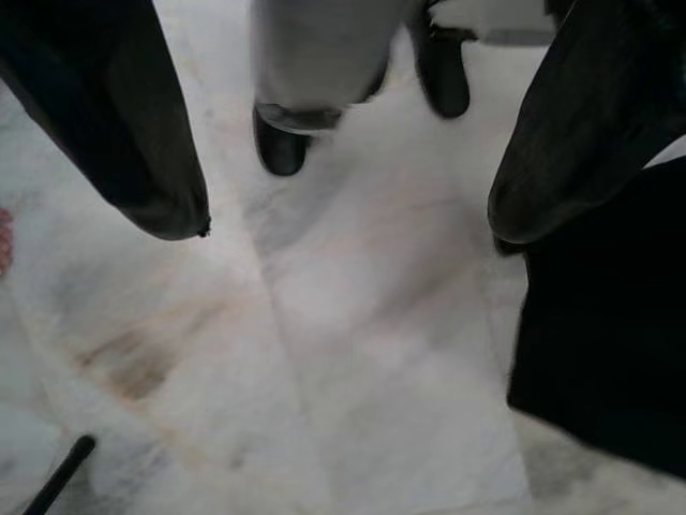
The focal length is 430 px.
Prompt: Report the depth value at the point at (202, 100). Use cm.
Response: Around 56.4 centimeters.

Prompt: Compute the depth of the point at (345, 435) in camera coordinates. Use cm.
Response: Around 63.1 centimeters.

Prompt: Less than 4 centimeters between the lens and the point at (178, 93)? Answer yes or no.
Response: No.

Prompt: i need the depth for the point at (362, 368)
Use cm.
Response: Around 62.7 centimeters.

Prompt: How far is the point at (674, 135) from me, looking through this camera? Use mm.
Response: Around 62 millimeters.

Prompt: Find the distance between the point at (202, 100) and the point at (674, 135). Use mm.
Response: Around 589 millimeters.

